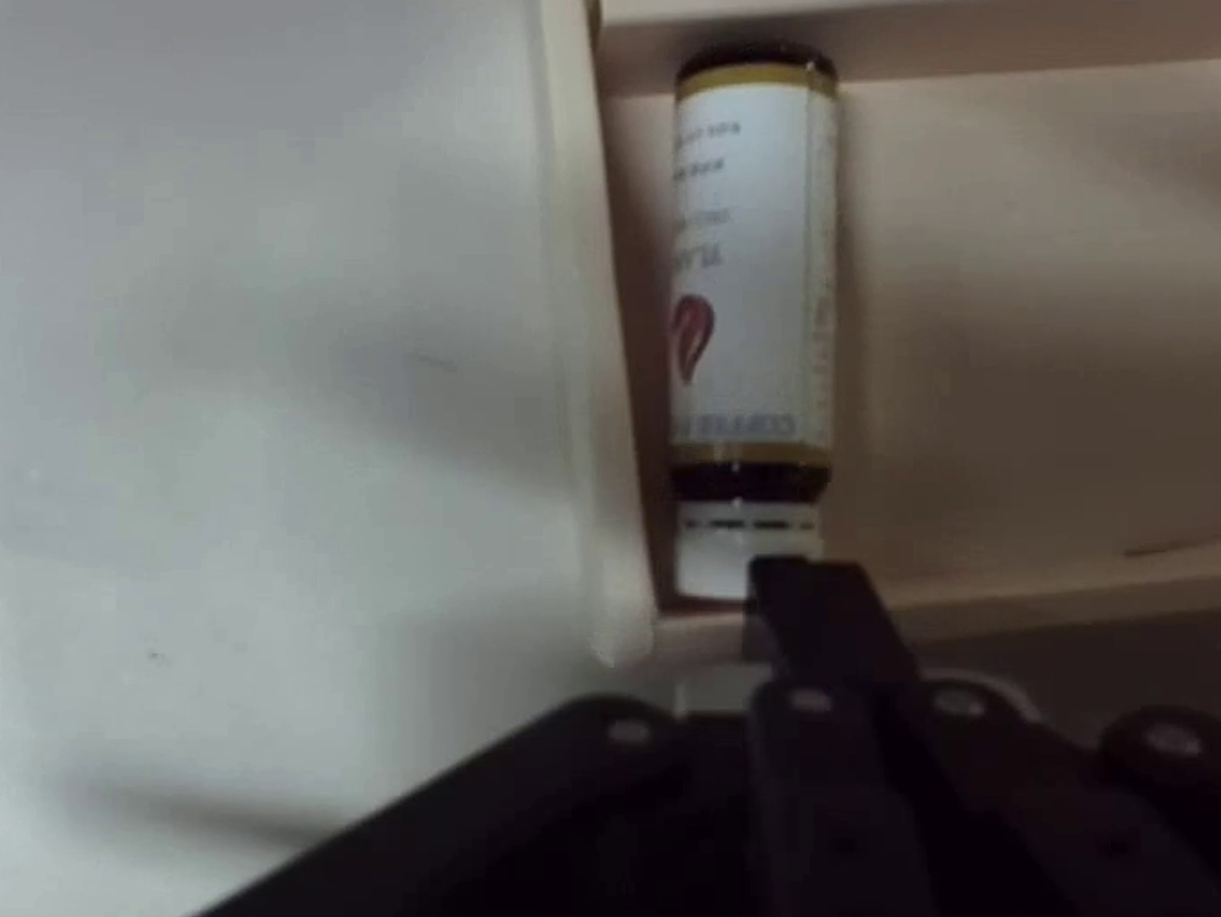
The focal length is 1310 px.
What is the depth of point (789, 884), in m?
0.093
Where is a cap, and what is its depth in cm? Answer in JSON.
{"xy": [719, 554], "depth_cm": 19.0}
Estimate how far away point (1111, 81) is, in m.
0.214
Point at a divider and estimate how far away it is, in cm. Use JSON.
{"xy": [1141, 6], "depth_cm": 20.3}
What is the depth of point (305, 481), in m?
0.201
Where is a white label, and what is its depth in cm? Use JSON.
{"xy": [773, 212], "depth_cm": 19.1}
